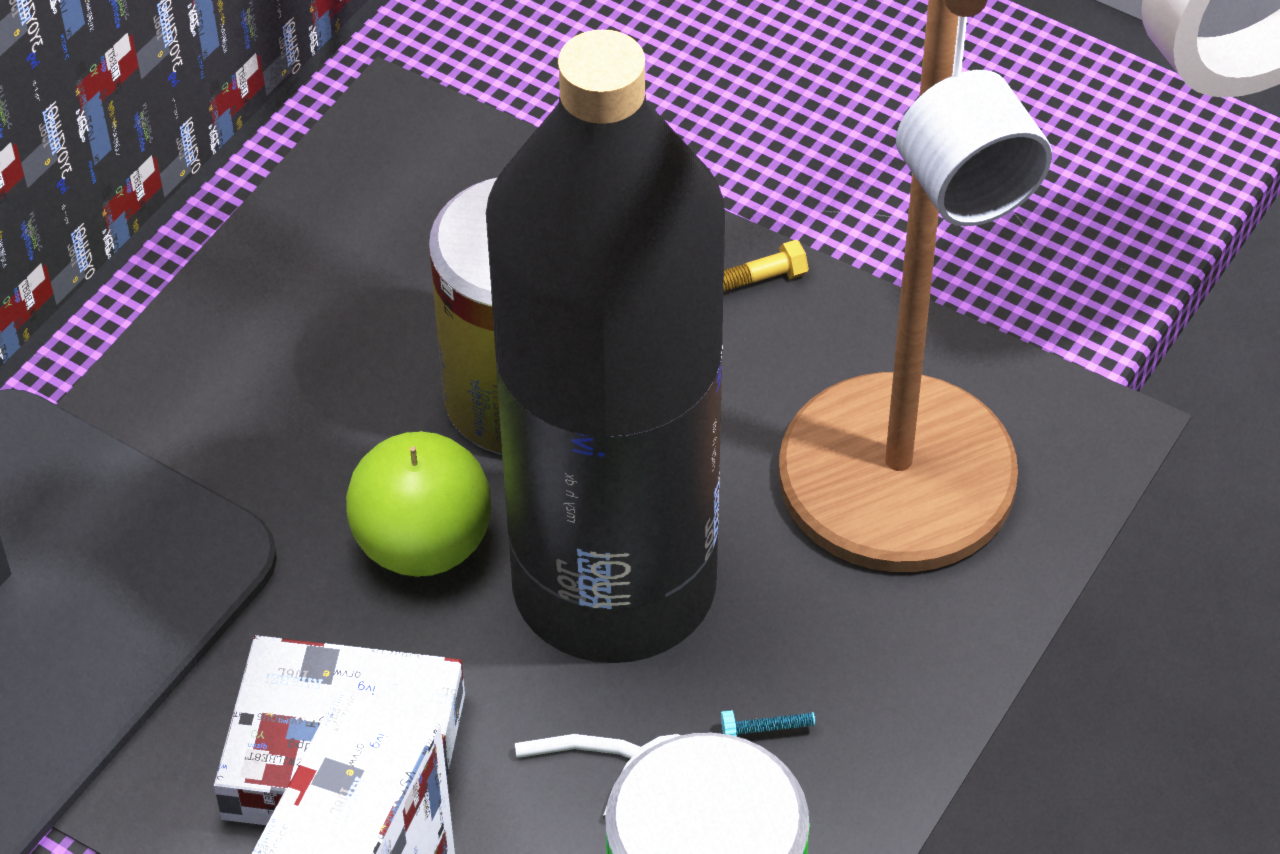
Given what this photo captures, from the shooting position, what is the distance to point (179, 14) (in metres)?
1.18

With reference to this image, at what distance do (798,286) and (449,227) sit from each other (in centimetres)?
19.8

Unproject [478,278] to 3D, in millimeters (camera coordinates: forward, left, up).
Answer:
(1246, 67, 62)

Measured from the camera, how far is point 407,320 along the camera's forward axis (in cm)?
137.6

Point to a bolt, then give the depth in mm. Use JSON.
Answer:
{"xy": [764, 723], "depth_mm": 1229}

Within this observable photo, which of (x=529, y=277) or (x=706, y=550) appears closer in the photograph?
(x=529, y=277)

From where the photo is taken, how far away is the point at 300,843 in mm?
1000

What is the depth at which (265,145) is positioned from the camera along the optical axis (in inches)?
56.92

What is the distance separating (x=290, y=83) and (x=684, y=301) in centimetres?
26.9

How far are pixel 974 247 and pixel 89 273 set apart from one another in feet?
1.40

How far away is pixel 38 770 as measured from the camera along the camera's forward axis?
47.93 inches

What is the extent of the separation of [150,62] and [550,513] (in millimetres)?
236

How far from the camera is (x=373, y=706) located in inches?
40.66

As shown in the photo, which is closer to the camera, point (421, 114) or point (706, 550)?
point (706, 550)

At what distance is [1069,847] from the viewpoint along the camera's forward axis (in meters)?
2.22

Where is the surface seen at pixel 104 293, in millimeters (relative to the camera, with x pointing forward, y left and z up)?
(1389, 248, 62)

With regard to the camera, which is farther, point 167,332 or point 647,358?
point 167,332

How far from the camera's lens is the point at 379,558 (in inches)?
49.68
